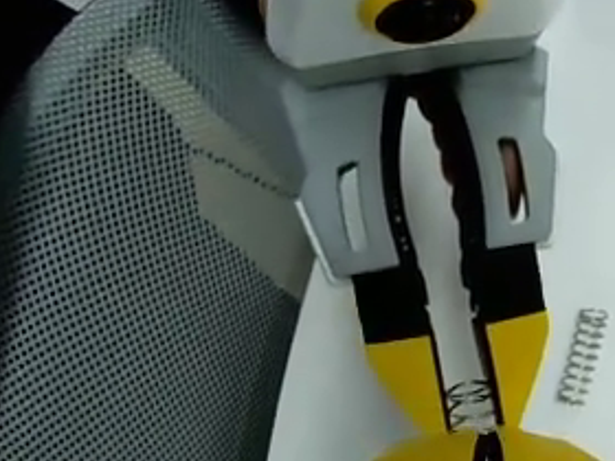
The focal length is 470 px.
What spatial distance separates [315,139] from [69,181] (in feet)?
0.381

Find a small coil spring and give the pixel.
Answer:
[468,405]

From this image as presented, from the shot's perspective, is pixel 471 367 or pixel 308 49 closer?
pixel 308 49

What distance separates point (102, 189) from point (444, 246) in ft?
0.596

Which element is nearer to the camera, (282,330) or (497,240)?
(497,240)

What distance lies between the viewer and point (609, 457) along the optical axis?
172 mm

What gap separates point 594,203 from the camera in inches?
9.27

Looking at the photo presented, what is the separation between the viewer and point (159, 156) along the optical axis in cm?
21.5

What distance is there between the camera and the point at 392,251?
0.444ft

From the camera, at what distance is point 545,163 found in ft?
0.425

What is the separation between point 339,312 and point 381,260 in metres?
0.122

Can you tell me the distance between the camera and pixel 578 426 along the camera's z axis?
185 millimetres

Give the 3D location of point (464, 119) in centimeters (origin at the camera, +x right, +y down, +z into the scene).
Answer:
(4.7, -3.5, 13.5)

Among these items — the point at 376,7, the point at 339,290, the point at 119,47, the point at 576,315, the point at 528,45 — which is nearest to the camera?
the point at 376,7

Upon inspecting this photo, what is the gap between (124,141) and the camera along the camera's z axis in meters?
0.199

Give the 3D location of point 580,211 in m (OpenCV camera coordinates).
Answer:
(0.156, -0.011, 0.235)

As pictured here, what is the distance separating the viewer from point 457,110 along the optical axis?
137mm
